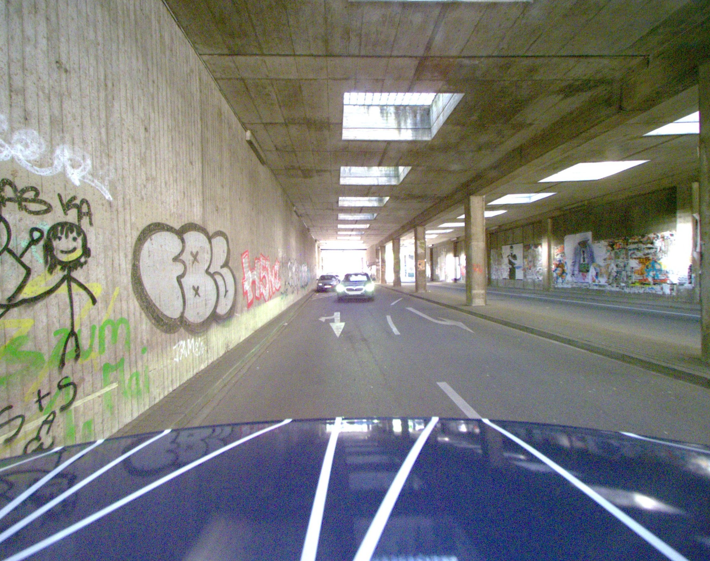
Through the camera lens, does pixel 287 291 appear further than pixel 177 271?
Yes

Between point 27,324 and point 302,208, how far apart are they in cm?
1317

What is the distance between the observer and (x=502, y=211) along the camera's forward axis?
16715 mm

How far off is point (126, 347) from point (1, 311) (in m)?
1.17

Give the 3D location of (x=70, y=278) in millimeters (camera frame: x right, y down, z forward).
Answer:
(-2271, -18, 2134)

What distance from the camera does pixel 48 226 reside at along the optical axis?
1988 mm

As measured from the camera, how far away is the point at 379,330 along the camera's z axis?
8.08 meters

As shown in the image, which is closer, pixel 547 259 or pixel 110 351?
pixel 110 351

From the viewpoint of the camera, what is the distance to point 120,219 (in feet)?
8.84

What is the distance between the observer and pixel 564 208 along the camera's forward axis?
55.4ft

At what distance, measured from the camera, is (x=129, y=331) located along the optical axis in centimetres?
280

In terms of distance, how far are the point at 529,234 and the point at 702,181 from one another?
1805cm

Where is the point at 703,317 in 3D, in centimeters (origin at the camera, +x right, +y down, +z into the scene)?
(466, 49, 413)

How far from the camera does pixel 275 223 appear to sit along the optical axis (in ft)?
32.5

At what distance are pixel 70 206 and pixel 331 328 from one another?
6845mm

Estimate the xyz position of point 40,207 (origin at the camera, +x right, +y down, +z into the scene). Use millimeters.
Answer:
(-2291, -528, 1924)

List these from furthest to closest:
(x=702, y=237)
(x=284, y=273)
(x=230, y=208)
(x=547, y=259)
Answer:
(x=547, y=259) > (x=284, y=273) > (x=230, y=208) > (x=702, y=237)

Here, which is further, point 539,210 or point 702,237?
point 539,210

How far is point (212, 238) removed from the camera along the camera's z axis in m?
4.84

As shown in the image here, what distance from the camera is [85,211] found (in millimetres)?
2297

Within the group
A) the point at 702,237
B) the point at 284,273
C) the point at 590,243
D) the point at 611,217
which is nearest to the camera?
the point at 702,237

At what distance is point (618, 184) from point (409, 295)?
10364 mm

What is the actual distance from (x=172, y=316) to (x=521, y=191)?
1344 cm
